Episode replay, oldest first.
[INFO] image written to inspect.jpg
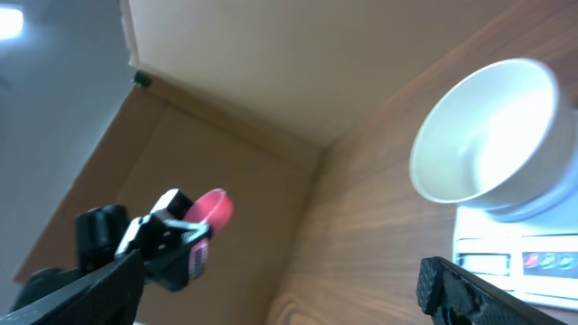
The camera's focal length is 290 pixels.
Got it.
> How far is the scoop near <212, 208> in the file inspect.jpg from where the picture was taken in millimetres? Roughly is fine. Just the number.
435
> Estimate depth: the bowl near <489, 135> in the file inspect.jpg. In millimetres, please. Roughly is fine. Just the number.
365
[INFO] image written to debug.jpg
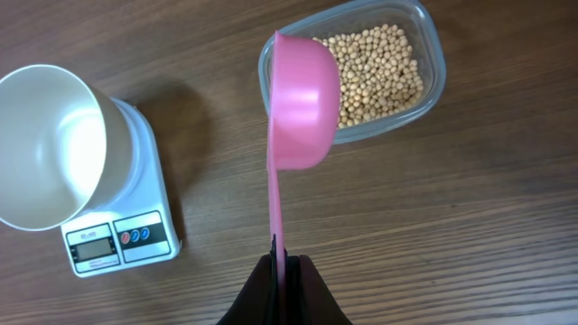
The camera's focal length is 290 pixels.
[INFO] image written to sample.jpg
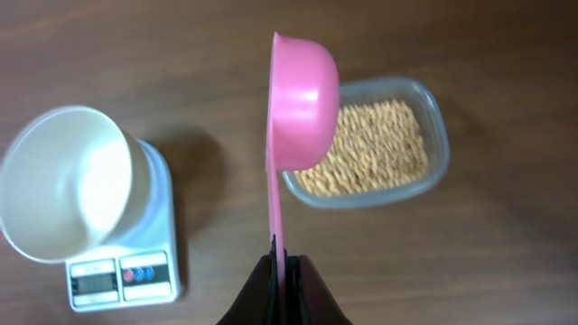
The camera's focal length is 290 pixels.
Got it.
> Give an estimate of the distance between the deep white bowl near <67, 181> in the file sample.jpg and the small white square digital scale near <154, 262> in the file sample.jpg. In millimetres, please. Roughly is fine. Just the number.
156
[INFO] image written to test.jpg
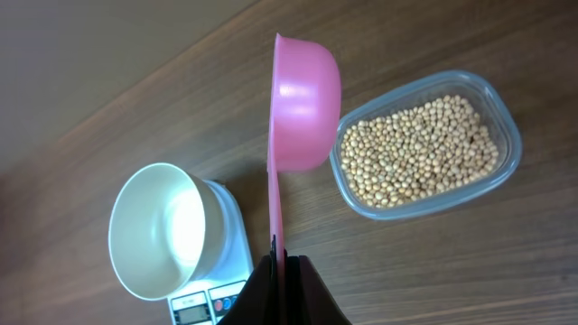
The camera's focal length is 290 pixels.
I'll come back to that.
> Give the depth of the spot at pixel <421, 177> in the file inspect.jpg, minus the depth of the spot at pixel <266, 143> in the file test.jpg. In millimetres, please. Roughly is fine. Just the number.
-63
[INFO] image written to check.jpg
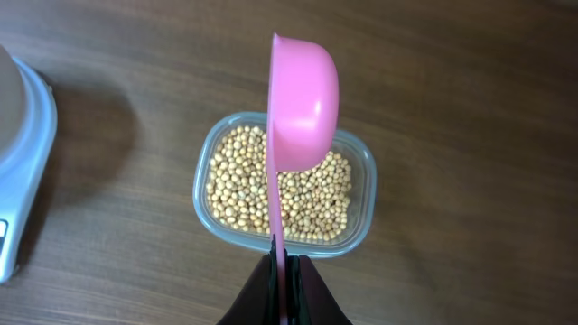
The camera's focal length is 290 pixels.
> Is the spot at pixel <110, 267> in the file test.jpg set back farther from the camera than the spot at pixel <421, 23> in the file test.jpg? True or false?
True.
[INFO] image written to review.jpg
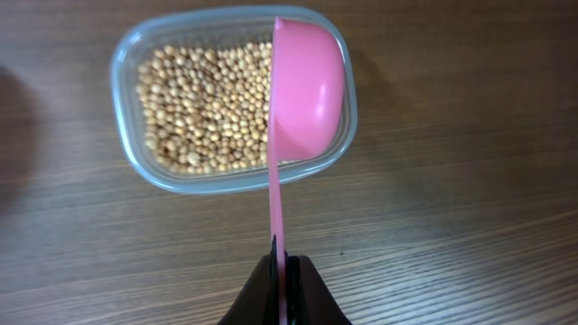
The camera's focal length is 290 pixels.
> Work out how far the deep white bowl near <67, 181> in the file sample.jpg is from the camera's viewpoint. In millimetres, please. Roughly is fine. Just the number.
373
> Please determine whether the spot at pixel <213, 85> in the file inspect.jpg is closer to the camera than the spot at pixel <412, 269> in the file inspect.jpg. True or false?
False.
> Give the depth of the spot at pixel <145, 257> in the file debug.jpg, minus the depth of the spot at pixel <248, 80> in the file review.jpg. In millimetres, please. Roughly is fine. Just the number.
124
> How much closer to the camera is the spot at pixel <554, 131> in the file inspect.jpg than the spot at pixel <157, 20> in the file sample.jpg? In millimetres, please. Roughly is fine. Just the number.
218
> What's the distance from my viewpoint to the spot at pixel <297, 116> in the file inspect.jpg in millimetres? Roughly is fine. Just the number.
1020
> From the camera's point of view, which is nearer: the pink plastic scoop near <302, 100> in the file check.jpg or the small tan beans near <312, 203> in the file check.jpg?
pink plastic scoop
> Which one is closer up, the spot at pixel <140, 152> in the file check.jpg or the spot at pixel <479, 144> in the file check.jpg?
spot at pixel <140, 152> in the file check.jpg
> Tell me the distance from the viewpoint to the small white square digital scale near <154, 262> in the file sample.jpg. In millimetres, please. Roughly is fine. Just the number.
360
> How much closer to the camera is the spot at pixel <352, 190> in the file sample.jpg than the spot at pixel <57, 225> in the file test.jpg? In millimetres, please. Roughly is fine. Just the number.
340
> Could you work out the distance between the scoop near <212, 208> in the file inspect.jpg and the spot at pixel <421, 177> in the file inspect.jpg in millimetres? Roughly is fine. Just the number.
293
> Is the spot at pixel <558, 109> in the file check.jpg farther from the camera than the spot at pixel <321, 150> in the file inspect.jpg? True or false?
False.
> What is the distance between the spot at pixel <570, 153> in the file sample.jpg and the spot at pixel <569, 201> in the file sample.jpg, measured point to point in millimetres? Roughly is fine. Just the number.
53
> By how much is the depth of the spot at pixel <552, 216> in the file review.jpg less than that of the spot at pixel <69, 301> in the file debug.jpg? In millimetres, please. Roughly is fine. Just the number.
63
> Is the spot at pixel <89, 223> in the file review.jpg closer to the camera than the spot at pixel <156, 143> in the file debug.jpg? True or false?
True.
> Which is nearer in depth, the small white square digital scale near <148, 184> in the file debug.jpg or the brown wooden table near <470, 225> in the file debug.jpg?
brown wooden table
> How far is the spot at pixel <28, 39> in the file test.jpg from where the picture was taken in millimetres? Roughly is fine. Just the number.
451
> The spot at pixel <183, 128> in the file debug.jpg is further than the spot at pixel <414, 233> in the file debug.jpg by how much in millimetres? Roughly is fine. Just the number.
60
